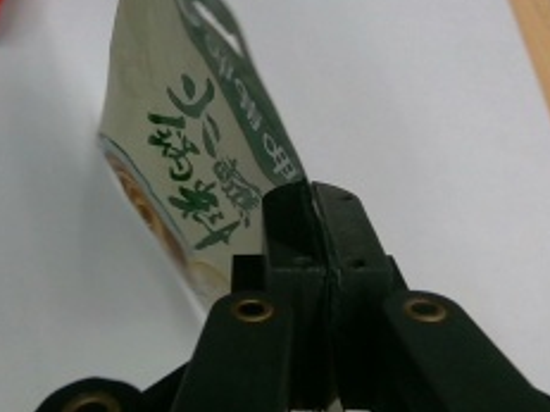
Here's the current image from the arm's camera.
**Question:** How much distance lies between the spot at pixel (117, 203) and the spot at pixel (401, 382), point to point, in inches? Reply in plain English.
**Answer:** In the real scene, the spot at pixel (117, 203) and the spot at pixel (401, 382) are separated by 8 inches, point to point.

**Question:** i need the depth for the spot at pixel (386, 65)
Report lengths in inches. Reply in plain English.
**Answer:** The spot at pixel (386, 65) lies at roughly 13 inches from the camera.

**Question:** i need the depth for the spot at pixel (367, 267)
Report lengths in inches. Reply in plain English.
**Answer:** Relative to the camera, the spot at pixel (367, 267) sits at a depth of 3 inches.

**Question:** Report the depth value at the spot at pixel (401, 241). Report lengths in inches. Reply in plain English.
**Answer:** Seen from the camera, the spot at pixel (401, 241) lies at a depth of 12 inches.

**Question:** Which is closer to the camera if you compare the spot at pixel (401, 382) and the spot at pixel (296, 210)? Reply in plain English.
**Answer:** Depth-wise, of the spot at pixel (401, 382) and the spot at pixel (296, 210), the nearer is the spot at pixel (401, 382).

**Question:** Estimate depth: the spot at pixel (179, 289). Report lengths in inches. Reply in plain English.
**Answer:** The spot at pixel (179, 289) is at a depth of 10 inches.

**Question:** Say the depth of the spot at pixel (117, 203). Report lengths in inches. Reply in plain English.
**Answer:** The spot at pixel (117, 203) lies at roughly 10 inches from the camera.

